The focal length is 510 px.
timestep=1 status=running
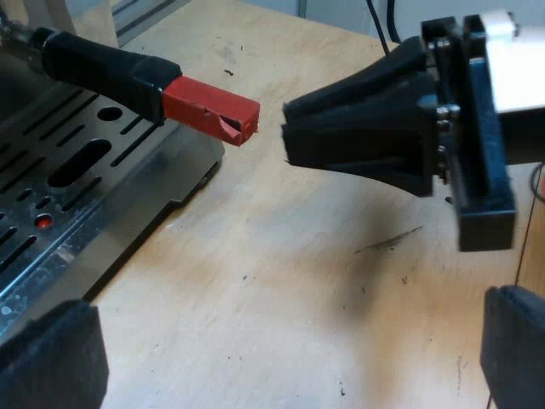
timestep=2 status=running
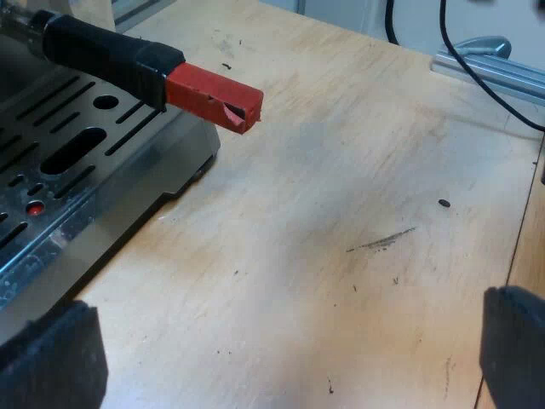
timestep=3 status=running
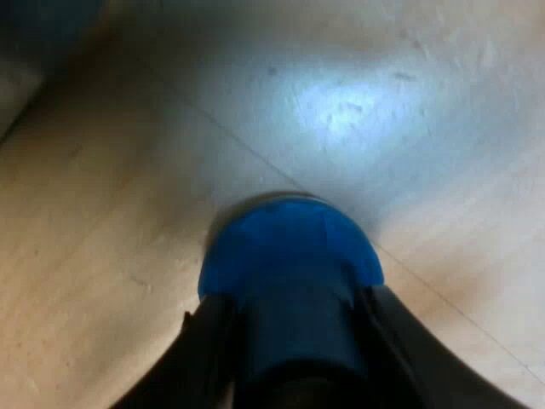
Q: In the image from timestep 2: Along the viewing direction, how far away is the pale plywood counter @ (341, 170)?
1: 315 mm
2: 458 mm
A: 2: 458 mm
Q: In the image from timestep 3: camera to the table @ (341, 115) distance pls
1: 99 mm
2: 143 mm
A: 2: 143 mm
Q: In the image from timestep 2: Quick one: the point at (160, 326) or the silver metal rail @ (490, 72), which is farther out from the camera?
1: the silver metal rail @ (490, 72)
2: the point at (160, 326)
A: 1: the silver metal rail @ (490, 72)
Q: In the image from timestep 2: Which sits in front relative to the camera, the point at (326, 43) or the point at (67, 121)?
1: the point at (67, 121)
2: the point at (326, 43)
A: 1: the point at (67, 121)
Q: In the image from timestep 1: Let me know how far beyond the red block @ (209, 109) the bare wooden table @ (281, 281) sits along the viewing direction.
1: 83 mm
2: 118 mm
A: 2: 118 mm
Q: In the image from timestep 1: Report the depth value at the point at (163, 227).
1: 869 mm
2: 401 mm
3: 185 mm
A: 2: 401 mm
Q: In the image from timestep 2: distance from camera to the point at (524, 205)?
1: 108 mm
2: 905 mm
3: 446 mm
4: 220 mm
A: 3: 446 mm
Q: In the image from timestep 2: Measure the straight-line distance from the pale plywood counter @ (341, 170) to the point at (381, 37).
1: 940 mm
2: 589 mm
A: 1: 940 mm
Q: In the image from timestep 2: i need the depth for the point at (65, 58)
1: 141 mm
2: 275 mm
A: 2: 275 mm
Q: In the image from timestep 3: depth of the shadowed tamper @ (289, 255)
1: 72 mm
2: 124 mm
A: 2: 124 mm
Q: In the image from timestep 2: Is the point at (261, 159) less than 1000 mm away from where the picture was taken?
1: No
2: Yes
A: 2: Yes
